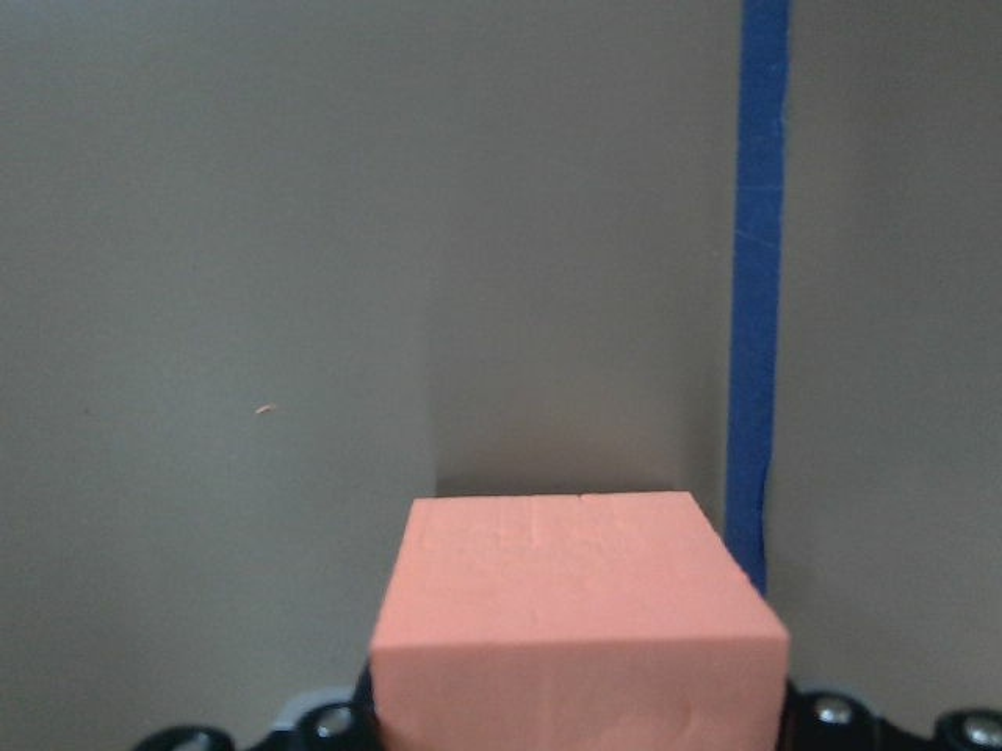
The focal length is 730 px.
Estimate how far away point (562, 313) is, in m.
0.161
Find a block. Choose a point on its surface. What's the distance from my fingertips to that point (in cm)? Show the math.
Where the fingertips would meet: pixel (558, 639), depth: about 16.0 cm
Block: pixel (551, 621), depth: about 10.9 cm
Ahead = object depth - fingertip depth = 10.9 - 16.0 = -5.1 cm
Right of the fingertips: about -0.5 cm
Down from the fingertips: about -2.1 cm
Straight-line distance = sqrt(ahead^2 + right^2 + down^2) = sqrt((-5.1)^2 + (-0.5)^2 + (-2.1)^2) = 5.5 cm
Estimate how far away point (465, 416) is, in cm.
16.7
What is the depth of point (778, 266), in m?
0.156
